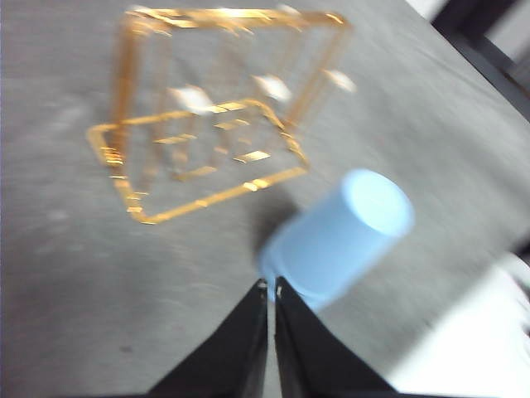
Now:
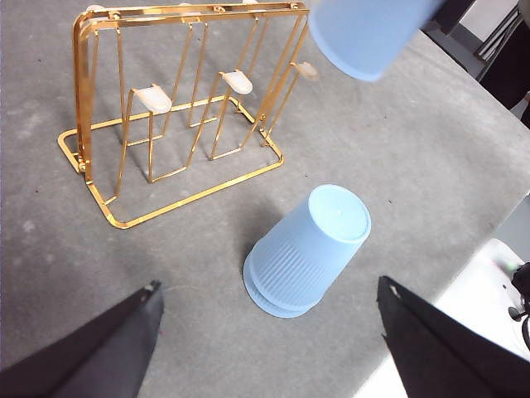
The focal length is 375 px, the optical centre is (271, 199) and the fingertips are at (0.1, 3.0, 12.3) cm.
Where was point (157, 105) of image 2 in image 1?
[196, 104]
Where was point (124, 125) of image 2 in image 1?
[160, 123]
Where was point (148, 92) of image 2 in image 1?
[186, 91]
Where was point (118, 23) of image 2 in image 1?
[165, 24]
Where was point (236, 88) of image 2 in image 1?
[271, 93]
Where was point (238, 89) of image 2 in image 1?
[273, 93]
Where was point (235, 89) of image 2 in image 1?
[270, 94]
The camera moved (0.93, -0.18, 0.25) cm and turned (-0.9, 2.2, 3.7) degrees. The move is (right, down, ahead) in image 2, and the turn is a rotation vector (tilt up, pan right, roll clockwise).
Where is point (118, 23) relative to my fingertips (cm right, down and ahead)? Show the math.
Same point in image 1: (165, 24)
Lens distortion: small, but the shift is too small to rely on once the turn is undone
Depth ≈ 26.1 cm
Right of the camera ≈ -10.5 cm
Down from the camera ≈ -12.1 cm
Offset = (right, down, depth) - fingertips = (-10.5, -12.1, 26.1) - (0.1, 3.0, 12.3) = (-10.6, -15.1, 13.8) cm
Between the fingers? no
